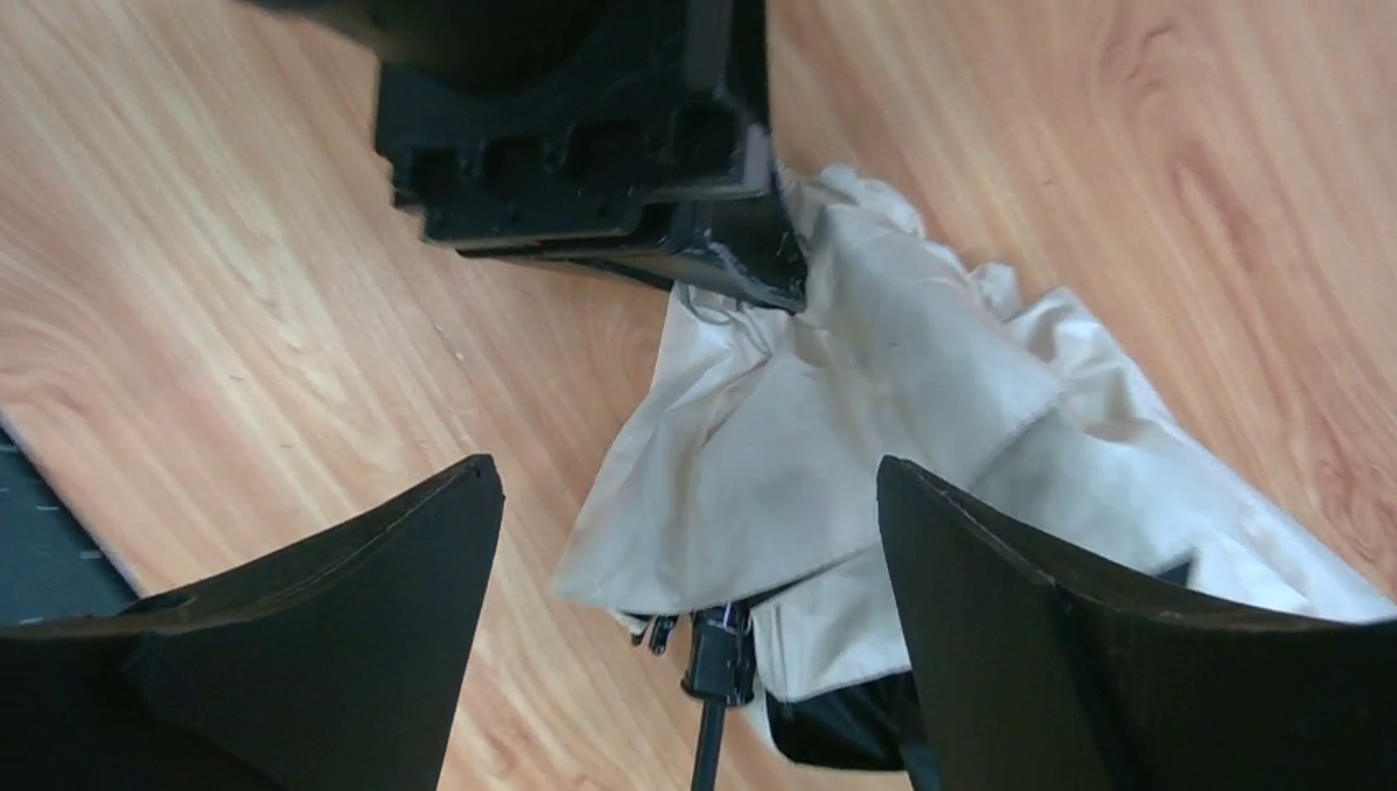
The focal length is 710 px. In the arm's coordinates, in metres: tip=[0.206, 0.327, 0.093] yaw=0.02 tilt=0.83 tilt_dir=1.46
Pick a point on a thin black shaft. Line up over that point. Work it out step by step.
Thin black shaft: at (712, 742)
Going straight down, the gripper lands at: (650, 452)
Error right in the image ~ 0.020 m
Error up in the image ~ -0.094 m
Image right, in the arm's axes = (cos(yaw), sin(yaw)) = (cos(0.02), sin(0.02)) = (1.000, 0.020)
Image up, in the arm's axes = (-sin(yaw), cos(yaw)) = (-0.020, 1.000)
Move = error right * image right + error up * image up = 0.020 * (1.000, 0.020) + (-0.094) * (-0.020, 1.000) = (0.022, -0.094) m
New position = tip + move = (0.206, 0.327) + (0.022, -0.094) = (0.228, 0.233) m
Length of the move = sqrt(0.022**2 + (-0.094)**2) = 0.097 m
Lined up before moving (within 0.02 m)? 0.097 >= 0.02, so no
